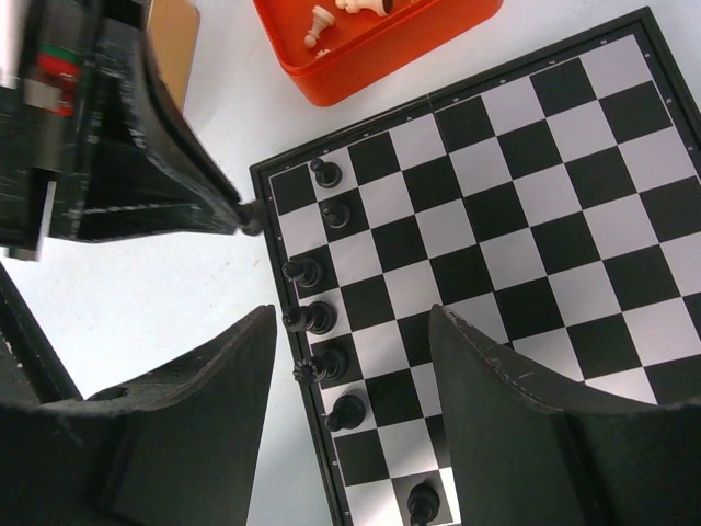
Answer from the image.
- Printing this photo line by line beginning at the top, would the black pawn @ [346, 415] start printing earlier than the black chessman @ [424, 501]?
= yes
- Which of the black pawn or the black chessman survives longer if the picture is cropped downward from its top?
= the black chessman
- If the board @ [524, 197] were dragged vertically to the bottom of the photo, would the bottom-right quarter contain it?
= yes
